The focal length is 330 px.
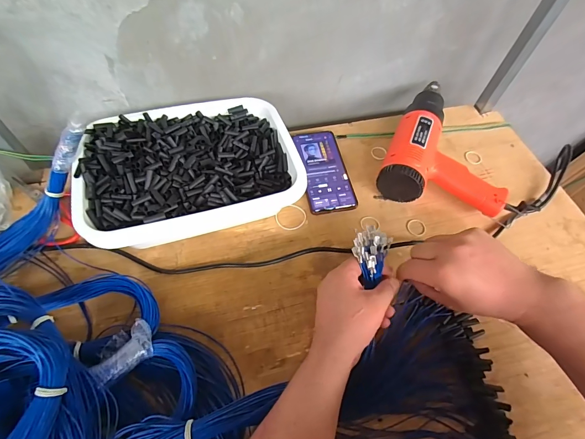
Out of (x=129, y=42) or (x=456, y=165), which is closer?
(x=129, y=42)

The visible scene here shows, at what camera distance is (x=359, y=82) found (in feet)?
2.098

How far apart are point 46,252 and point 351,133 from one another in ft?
1.700

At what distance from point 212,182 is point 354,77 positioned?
375 mm

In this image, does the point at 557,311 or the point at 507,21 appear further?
the point at 507,21

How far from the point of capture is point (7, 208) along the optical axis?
43.4 cm

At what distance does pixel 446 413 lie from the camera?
376mm

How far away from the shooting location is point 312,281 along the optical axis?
1.497 feet

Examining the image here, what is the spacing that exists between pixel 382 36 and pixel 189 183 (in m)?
0.425

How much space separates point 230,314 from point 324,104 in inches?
17.66

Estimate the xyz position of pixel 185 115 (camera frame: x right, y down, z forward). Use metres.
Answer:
(-0.167, -0.162, 0.509)

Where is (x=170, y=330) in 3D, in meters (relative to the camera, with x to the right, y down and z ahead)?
(-0.150, 0.137, 0.403)

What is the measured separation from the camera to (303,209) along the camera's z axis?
20.22 inches

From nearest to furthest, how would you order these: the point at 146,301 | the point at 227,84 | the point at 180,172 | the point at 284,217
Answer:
1. the point at 146,301
2. the point at 180,172
3. the point at 284,217
4. the point at 227,84

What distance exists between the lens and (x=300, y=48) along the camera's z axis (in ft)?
1.836

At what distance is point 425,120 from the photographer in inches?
20.91

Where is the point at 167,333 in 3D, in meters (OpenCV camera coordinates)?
(-0.152, 0.139, 0.398)

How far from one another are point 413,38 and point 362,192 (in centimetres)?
30.3

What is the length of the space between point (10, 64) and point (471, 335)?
0.719 meters

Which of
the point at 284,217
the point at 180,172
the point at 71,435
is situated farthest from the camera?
the point at 284,217

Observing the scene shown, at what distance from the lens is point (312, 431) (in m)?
0.307

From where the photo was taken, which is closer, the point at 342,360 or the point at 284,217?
the point at 342,360

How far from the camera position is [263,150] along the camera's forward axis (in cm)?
49.2
